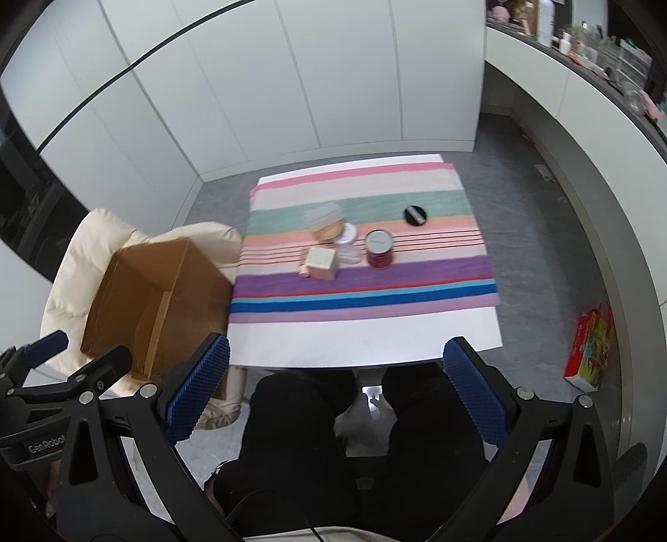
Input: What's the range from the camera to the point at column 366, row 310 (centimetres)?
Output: ~47.3 centimetres
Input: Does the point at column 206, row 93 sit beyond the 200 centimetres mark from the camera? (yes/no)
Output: no
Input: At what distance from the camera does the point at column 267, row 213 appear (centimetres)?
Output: ~65.0 centimetres
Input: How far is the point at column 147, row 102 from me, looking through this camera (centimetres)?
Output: ~96.5 centimetres
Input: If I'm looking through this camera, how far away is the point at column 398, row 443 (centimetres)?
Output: ~29.7 centimetres
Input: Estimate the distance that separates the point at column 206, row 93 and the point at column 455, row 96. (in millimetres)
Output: ~1292 millimetres
